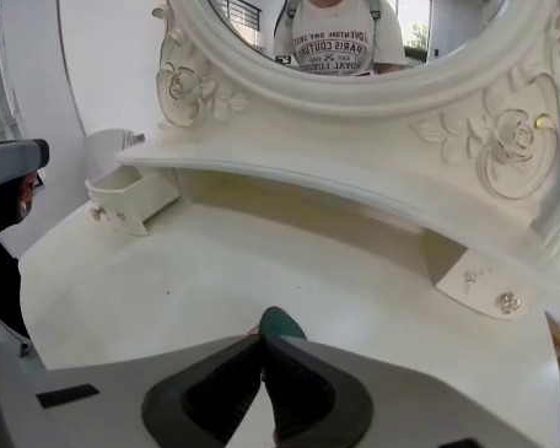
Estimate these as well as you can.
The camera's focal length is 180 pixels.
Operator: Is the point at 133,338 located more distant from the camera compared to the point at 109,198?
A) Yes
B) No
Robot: B)
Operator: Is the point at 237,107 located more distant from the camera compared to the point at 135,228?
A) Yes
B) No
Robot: A)
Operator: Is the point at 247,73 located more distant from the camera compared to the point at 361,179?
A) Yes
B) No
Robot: A)
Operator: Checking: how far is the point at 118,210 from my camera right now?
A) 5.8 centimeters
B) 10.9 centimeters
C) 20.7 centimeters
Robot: C)
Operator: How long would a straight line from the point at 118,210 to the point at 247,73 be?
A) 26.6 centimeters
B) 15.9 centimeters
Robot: A)
